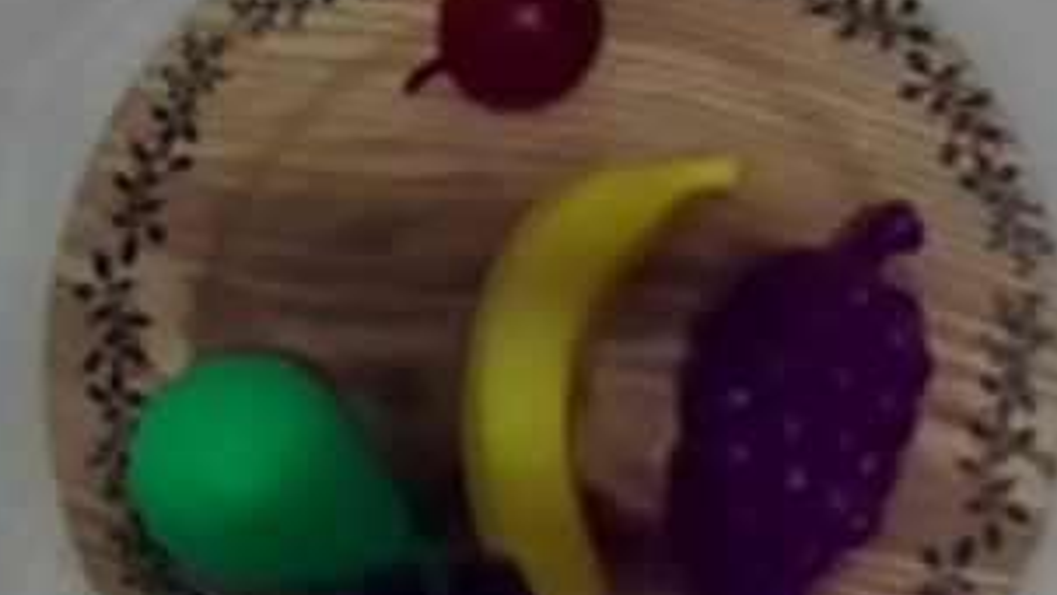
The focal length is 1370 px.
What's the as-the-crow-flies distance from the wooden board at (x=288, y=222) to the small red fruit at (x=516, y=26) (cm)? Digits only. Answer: 9.3
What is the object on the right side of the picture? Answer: A purple bunch of toy grapes
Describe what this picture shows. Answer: A green pear, a yellow banana, a purple bunch of grapes and a round red fruit, all toy-like, lie on a round wooden board with a dark leafy border.
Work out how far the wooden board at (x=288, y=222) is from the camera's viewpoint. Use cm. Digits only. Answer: 40.8
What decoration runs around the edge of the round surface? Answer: A border of dark leafy vines runs around its edge.
